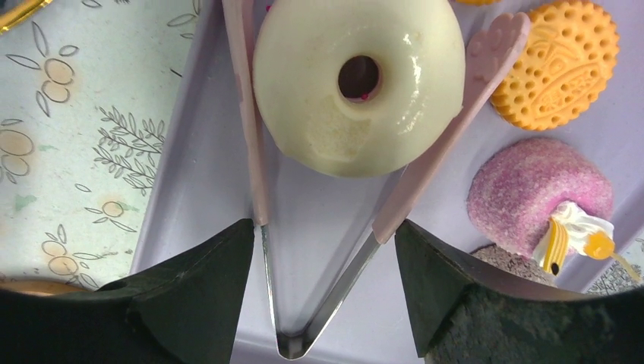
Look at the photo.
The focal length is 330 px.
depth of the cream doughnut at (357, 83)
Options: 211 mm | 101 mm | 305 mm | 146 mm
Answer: 101 mm
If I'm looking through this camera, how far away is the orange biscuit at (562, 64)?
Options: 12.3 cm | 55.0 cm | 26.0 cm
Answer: 12.3 cm
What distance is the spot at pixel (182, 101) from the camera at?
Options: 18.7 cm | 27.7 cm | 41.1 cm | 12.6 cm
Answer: 12.6 cm
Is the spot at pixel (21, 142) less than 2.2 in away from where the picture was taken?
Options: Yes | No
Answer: No
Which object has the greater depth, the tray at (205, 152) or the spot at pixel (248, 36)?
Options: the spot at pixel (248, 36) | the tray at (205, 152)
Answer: the tray at (205, 152)
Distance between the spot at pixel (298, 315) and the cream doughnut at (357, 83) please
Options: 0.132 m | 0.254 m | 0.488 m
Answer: 0.132 m
